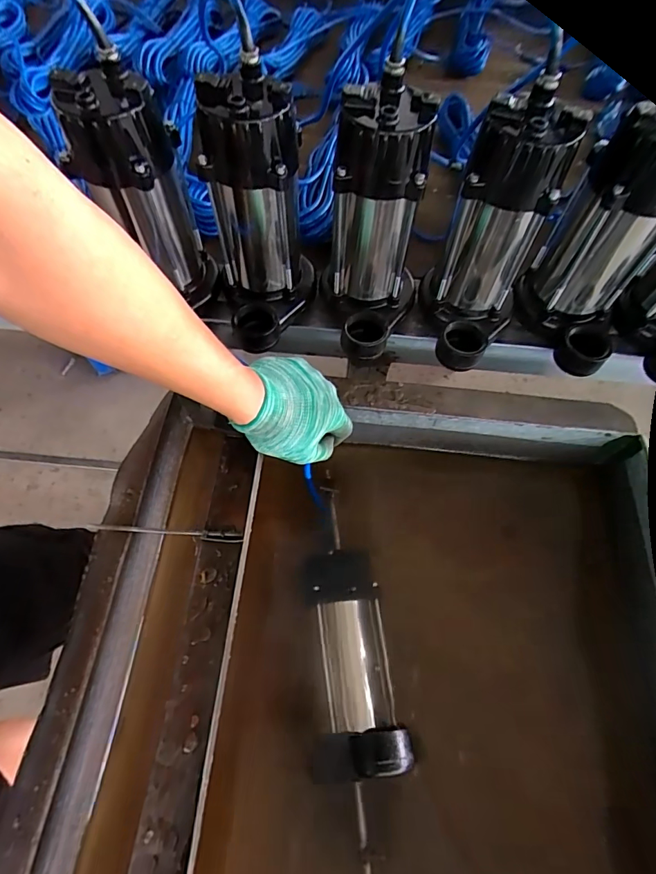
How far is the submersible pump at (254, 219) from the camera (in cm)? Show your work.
Endpoints: (242, 54), (273, 346)
True span ~ 31.8 cm
Apparent span = sqrt((273 - 242)**2 + (346 - 54)**2) = 294 px
Focal length ~ 440 px
Depth = focal length * true span / apparent span = 440 * 31.8 / 294 = 47.6 cm
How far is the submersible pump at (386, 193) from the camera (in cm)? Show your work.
Endpoints: (396, 62), (356, 363)
True span ~ 33.1 cm
Apparent span = sqrt((396 - 356)**2 + (363 - 62)**2) = 304 px
Depth = focal length * true span / apparent span = 440 * 33.1 / 304 = 47.9 cm
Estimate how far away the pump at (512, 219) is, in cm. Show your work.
Endpoints: (559, 72), (440, 363)
True span ~ 33.8 cm
Apparent span = sqrt((559 - 440)**2 + (363 - 72)**2) = 314 px
Depth = focal length * true span / apparent span = 440 * 33.8 / 314 = 47.4 cm
